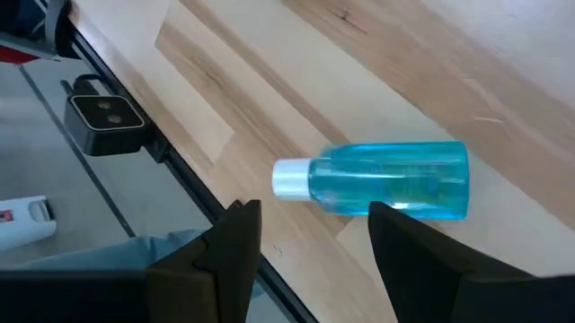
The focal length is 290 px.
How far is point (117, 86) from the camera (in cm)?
28.4
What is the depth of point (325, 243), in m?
0.184
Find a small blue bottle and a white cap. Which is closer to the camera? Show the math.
Small blue bottle: pixel (408, 175), depth ≈ 13.1 cm
White cap: pixel (290, 184), depth ≈ 15.5 cm
Compare the depths: 13.1 < 15.5
Closer: small blue bottle
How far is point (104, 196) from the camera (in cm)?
180.2
